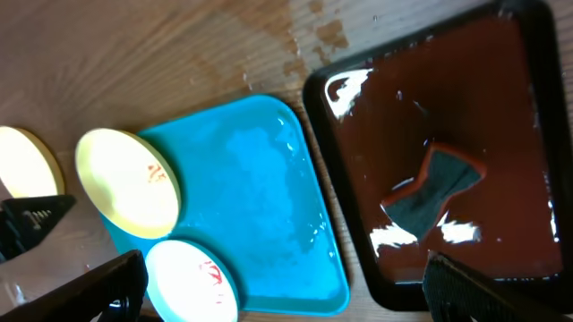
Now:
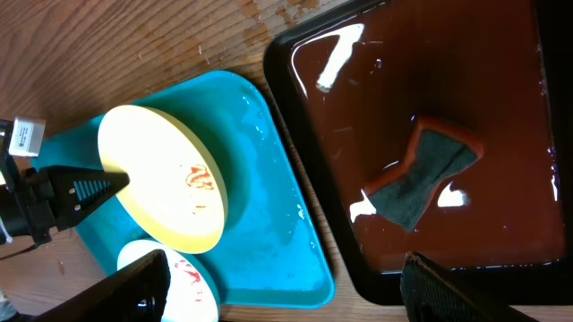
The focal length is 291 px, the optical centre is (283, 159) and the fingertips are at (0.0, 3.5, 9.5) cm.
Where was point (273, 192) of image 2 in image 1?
[298, 203]
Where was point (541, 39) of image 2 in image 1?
[532, 79]
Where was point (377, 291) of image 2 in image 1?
[392, 297]
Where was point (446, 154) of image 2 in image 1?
[454, 173]
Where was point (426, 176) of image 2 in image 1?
[437, 192]
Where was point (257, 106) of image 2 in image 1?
[291, 127]
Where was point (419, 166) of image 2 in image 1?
[431, 183]
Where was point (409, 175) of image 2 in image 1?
[422, 190]
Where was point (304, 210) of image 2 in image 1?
[326, 221]
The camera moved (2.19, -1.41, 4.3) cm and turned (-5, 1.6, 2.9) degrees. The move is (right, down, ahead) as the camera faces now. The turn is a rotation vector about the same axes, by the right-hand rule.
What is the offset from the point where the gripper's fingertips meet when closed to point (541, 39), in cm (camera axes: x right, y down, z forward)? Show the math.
Same point in image 1: (532, 79)
Lens distortion: small
With the camera's turn undone = (532, 79) rotated by (5, -1.6, -2.9) degrees = (520, 41)
Disparity in x = 520 - 541 = -21 px
Pixels from centre = 520 - 283 = 237 px
Depth = (focal length × move right - pixels from centre × move ahead) / disparity = (291 × 2.19 - 237 × 4.3) / (-21) = (637.29 - 1019.1) / (-21) = -381.81 / (-21) = 18.2 cm
Right of the camera ≈ 16.3 cm
Down from the camera ≈ -7.6 cm
Offset = (right, down, depth) - fingertips = (16.3, -7.6, 18.2) - (0.0, 3.5, 9.5) = (16.3, -11.1, 8.7) cm
Would the fingertips close on that exact spot? no
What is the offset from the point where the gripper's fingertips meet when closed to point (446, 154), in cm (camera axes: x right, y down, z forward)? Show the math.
Same point in image 1: (454, 173)
Lens distortion: small
With the camera's turn undone = (454, 173) rotated by (5, -1.6, -2.9) degrees = (443, 139)
Disparity in y = 139 - 154 = -15 px
Pixels from centre = 139 - 159 = -20 px
Depth = (focal length × move down - pixels from centre × move ahead) / disparity = (291 × (-1.41) - (-20) × 4.3) / (-15) = (-410.31 - (-86)) / (-15) = -324.31 / (-15) = 21.6 cm
Right of the camera = (x - centre x) × depth / focal length = (446 - 283) × 21.6 / 291 = 12.1 cm
Down from the camera = (y - centre y) × depth / focal length = (154 - 159) × 21.6 / 291 = -0.4 cm
Offset = (right, down, depth) - fingertips = (12.1, -0.4, 21.6) - (0.0, 3.5, 9.5) = (12.1, -3.9, 12.1) cm
Would the fingertips close on that exact spot? no
